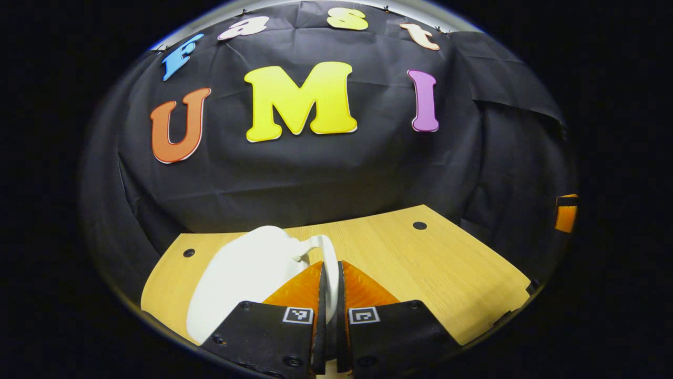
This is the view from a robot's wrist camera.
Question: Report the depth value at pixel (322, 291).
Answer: 93 mm

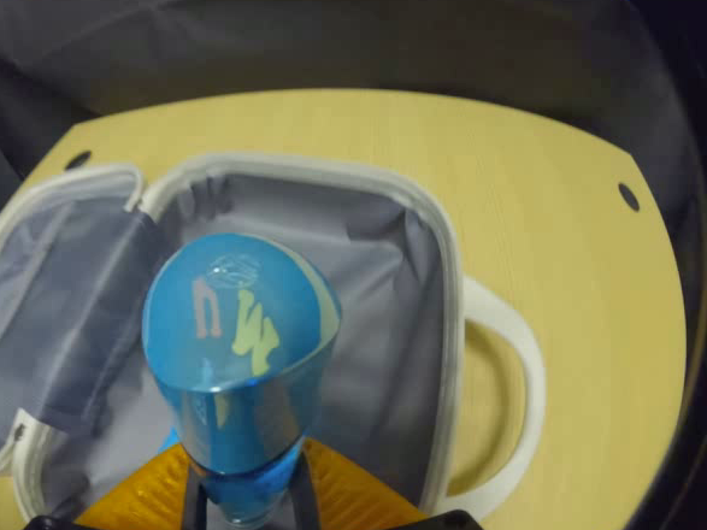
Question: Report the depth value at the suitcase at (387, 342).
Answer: 233 mm

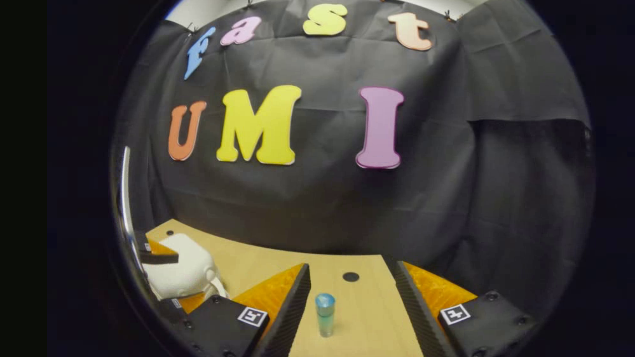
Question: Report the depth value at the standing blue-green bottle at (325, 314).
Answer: 284 mm

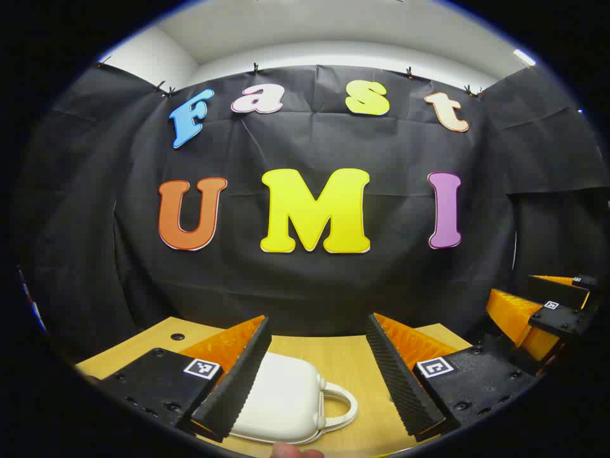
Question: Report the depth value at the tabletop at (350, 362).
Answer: 431 mm

